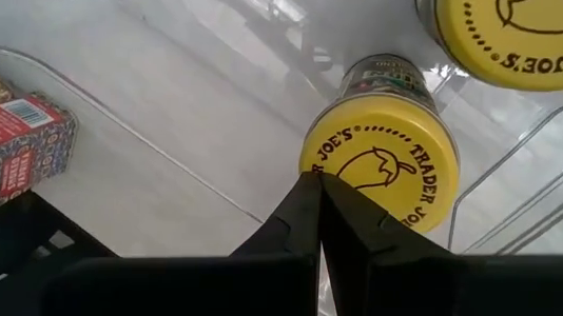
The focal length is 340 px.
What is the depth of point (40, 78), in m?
0.26
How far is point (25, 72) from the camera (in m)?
0.26
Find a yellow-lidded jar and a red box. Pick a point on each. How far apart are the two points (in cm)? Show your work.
Yellow-lidded jar: pixel (381, 165), depth: about 10.4 cm
Red box: pixel (4, 147), depth: about 22.7 cm
Gap in the image plane: about 22.0 cm
Depth gap = 22.7 - 10.4 = 12.3 cm
Total distance = sqrt(gap in the image plane^2 + depth gap^2) = sqrt(22.0^2 + 12.3^2) = 25.2 cm
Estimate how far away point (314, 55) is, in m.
0.21
